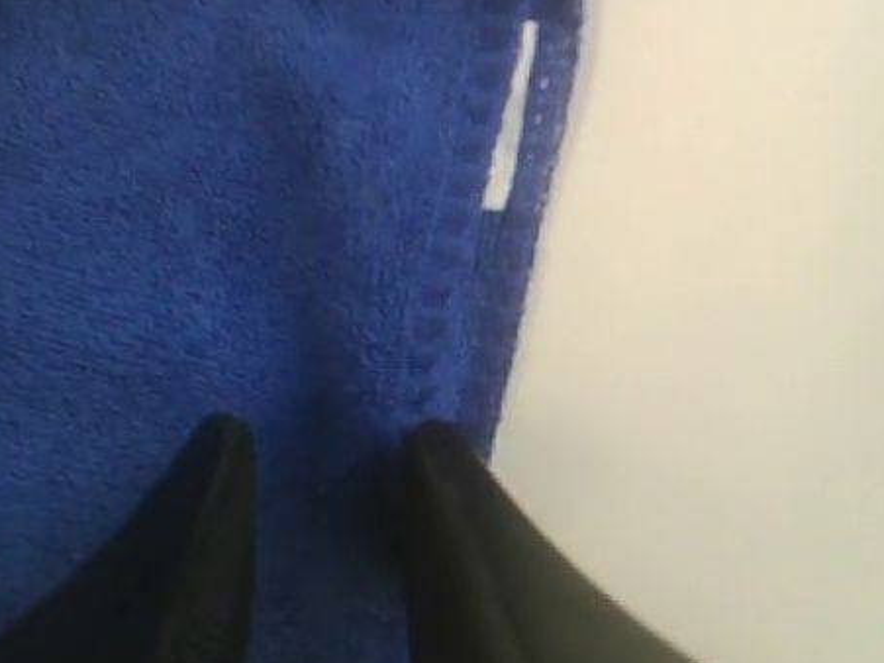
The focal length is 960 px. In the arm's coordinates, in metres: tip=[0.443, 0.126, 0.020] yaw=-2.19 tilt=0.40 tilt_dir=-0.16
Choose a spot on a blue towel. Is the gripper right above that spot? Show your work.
Blue towel: at (102, 106)
Spot straight below the gripper: (333, 471)
Offset right in the image ≈ -0.035 m
Offset up in the image ≈ 0.049 m
Image right, in the arm's axes = (cos(yaw), sin(yaw)) = (cos(-2.19), sin(-2.19)) = (-0.580, -0.814)
Image up, in the arm's axes = (-sin(yaw), cos(yaw)) = (0.814, -0.580)
Move = offset right · image right + offset up · image up = -0.035 · (-0.580, -0.814) + 0.049 · (0.814, -0.580) = (0.060, 0.000) m
New position = tip + move = (0.443, 0.126) + (0.060, 0.000) = (0.503, 0.126) m
Length of the move = √(0.060² + 0.000²) = 0.060 m
Lined up (within 0.02 m)? 0.060 ≥ 0.02, so no
